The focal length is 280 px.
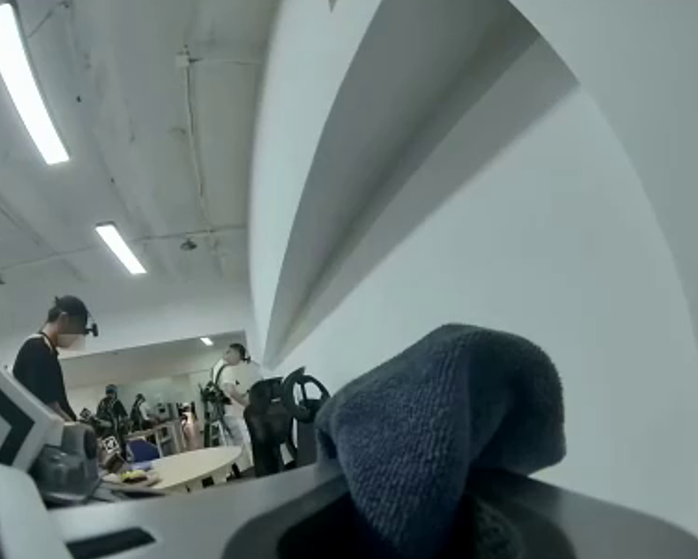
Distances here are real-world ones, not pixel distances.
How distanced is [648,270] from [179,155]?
3402mm

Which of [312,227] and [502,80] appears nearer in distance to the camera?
[502,80]

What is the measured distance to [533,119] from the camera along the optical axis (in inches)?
10.80

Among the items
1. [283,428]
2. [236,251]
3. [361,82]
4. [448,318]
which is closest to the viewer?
[361,82]

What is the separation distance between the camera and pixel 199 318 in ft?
14.701

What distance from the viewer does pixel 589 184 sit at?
220 mm

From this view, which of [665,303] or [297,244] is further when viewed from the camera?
[297,244]

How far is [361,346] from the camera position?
82.7cm

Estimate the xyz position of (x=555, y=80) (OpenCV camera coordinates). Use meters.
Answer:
(0.223, -0.242, 0.237)

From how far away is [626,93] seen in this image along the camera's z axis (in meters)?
0.102

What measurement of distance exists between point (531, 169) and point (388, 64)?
0.247 m

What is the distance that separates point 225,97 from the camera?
6.813 ft

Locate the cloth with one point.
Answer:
(442, 420)

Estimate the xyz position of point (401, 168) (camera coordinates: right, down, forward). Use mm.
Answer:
(102, -231, 557)

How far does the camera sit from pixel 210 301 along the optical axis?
462.9 centimetres

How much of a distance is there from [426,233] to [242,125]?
8.284 ft

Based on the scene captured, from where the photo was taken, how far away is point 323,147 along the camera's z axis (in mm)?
502

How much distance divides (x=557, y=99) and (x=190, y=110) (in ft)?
9.065
